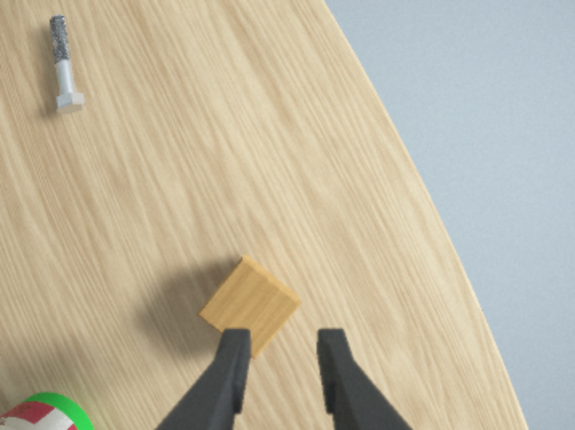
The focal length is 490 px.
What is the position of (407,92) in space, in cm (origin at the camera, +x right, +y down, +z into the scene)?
(28.8, -29.2, 111.7)

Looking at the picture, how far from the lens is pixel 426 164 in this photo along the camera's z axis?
111.1 centimetres

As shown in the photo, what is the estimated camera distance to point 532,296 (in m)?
1.108

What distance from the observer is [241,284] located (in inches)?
7.04

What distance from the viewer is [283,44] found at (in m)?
0.212

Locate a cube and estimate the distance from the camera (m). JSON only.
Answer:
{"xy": [251, 304], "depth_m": 0.179}

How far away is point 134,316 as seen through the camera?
204mm

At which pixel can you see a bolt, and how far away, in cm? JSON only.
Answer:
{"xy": [65, 69], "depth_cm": 19.8}

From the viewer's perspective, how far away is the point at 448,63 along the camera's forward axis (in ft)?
3.691

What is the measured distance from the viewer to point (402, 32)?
1.124 meters

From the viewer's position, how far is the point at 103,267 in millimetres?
205

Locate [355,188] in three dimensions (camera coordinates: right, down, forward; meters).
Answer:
(0.030, -0.011, 0.210)
